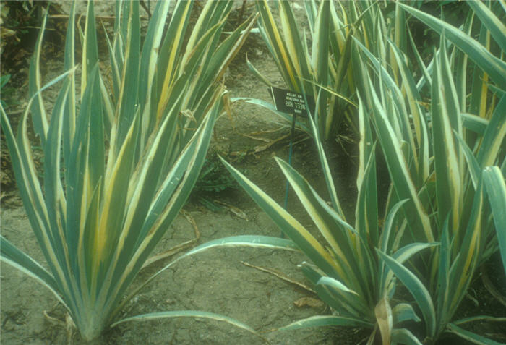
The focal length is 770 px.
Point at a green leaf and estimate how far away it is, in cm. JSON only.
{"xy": [326, 322], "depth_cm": 132.0}
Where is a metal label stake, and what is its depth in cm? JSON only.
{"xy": [295, 109], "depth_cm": 169.6}
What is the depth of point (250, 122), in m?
2.09
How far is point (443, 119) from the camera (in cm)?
132.2
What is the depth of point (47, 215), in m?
1.35
